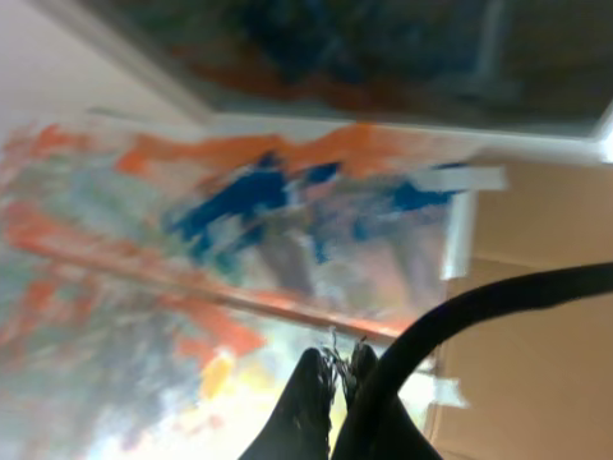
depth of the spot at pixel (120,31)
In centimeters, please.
94.5 centimeters.
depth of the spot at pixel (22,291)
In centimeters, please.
126.5 centimeters.
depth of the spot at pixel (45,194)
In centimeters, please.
132.5 centimeters.
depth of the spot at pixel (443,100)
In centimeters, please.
82.1 centimeters.
